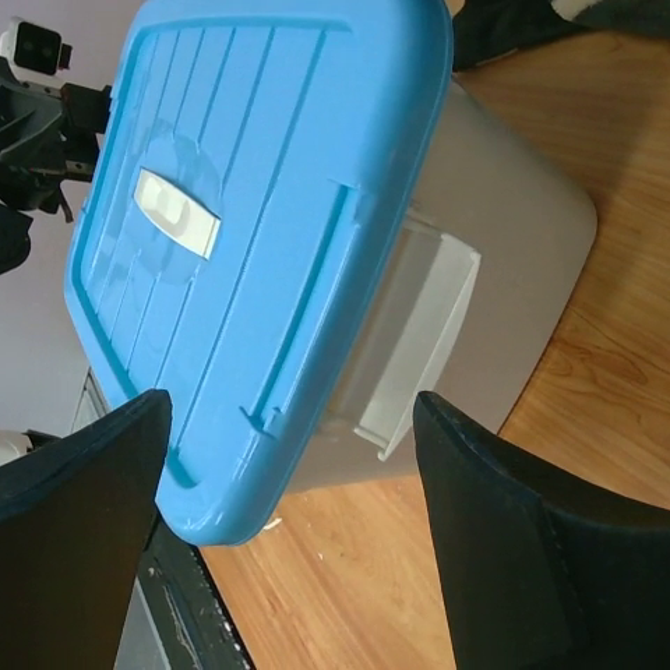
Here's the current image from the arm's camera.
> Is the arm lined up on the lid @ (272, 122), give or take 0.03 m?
Yes.
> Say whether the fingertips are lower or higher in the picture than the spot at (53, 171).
Lower.
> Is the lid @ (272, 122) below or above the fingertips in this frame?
Above.
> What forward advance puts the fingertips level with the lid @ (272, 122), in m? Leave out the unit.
0.13
